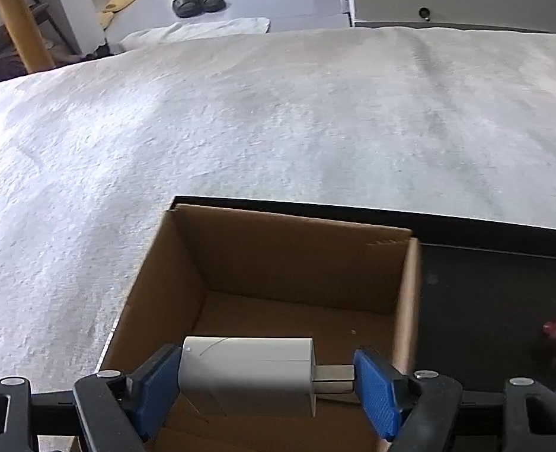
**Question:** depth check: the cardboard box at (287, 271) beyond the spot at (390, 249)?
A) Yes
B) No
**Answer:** A

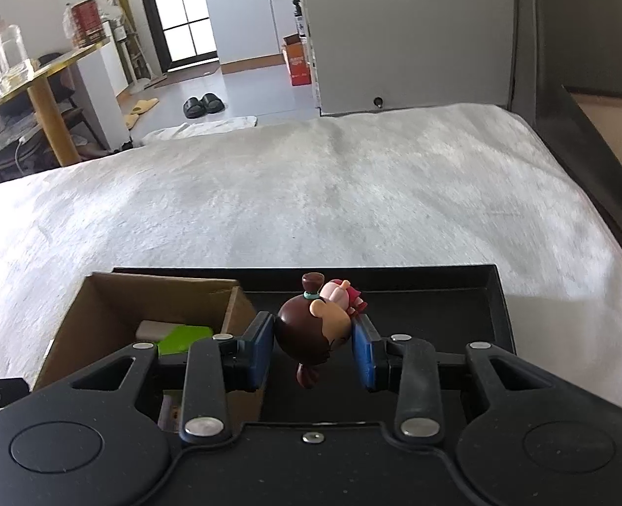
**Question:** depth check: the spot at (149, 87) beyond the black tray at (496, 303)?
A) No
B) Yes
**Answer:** B

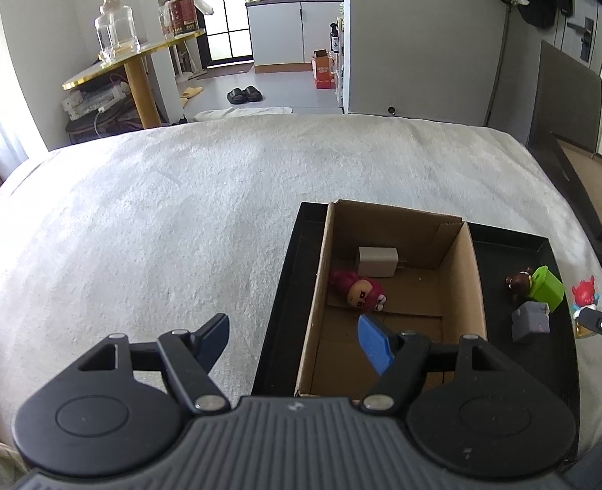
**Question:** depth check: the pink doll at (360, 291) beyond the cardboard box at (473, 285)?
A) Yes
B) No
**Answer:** A

